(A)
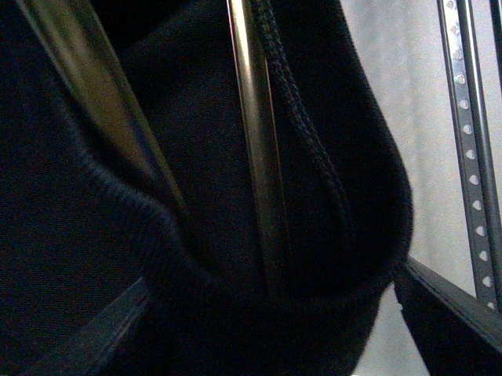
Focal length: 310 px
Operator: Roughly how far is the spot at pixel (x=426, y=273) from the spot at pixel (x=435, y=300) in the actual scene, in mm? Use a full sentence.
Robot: A string stretched from the spot at pixel (x=426, y=273) to the spot at pixel (x=435, y=300) would measure 9 millimetres.
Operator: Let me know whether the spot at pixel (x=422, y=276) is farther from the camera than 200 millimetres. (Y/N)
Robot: N.
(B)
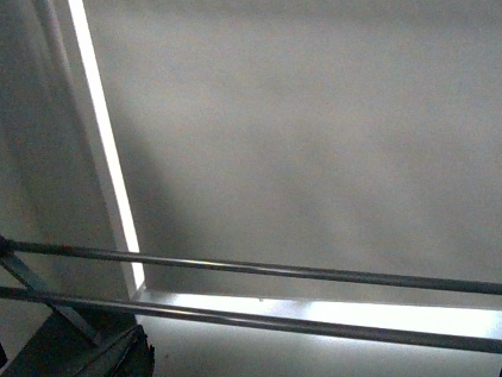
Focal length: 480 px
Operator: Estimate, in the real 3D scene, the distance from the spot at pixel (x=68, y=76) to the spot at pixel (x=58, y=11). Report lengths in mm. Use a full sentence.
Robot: Going straight from the spot at pixel (x=68, y=76) to the spot at pixel (x=58, y=11) covers 169 millimetres.
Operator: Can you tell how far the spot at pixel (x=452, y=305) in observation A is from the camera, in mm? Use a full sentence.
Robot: Along the camera's viewing axis, the spot at pixel (x=452, y=305) in observation A is 73 millimetres out.
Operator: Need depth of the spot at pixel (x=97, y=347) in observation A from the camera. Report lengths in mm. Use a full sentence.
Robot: The spot at pixel (x=97, y=347) in observation A lies at roughly 63 millimetres from the camera.
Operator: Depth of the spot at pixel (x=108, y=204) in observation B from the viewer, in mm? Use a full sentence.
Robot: The spot at pixel (x=108, y=204) in observation B is at a depth of 1601 millimetres.
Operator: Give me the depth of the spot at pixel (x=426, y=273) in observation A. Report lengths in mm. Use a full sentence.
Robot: Measured from the camera, the spot at pixel (x=426, y=273) in observation A is 85 millimetres away.
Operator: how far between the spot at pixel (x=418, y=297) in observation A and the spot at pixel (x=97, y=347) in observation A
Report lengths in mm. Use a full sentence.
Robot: As the crow flies, the spot at pixel (x=418, y=297) in observation A to the spot at pixel (x=97, y=347) in observation A is 80 millimetres.
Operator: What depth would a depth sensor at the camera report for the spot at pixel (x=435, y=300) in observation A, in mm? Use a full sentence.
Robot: In camera coordinates, the spot at pixel (x=435, y=300) in observation A has a depth of 77 millimetres.
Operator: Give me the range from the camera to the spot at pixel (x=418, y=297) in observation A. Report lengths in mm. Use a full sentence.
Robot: The camera is separated from the spot at pixel (x=418, y=297) in observation A by 85 millimetres.
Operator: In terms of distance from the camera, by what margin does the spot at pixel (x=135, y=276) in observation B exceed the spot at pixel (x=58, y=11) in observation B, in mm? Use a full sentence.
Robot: From the camera, the spot at pixel (x=135, y=276) in observation B is more distant than the spot at pixel (x=58, y=11) in observation B by 502 millimetres.
